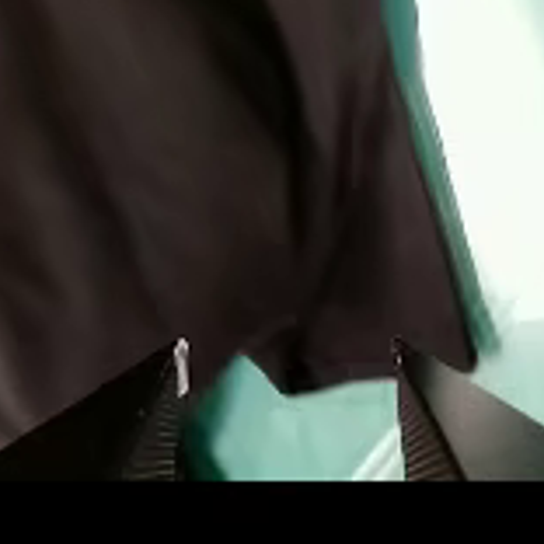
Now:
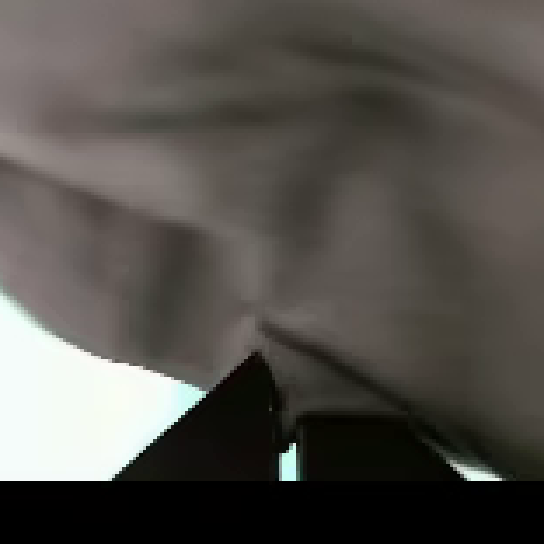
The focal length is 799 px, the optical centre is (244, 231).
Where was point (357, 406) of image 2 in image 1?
on the gripper
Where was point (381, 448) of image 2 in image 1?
on the gripper
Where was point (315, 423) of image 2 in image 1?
on the gripper
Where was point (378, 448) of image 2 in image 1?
on the gripper
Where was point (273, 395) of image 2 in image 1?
on the gripper
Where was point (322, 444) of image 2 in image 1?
on the gripper
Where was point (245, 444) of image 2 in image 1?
on the gripper
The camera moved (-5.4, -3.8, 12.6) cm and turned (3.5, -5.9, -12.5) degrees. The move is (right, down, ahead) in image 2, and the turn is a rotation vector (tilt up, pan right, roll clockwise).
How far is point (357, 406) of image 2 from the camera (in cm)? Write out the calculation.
Match in image 1: it moves with the camera, so can't triangulate
Estimated depth ≈ 15.1 cm
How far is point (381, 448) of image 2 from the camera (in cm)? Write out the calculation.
Match in image 1: it moves with the camera, so can't triangulate
Estimated depth ≈ 13.5 cm
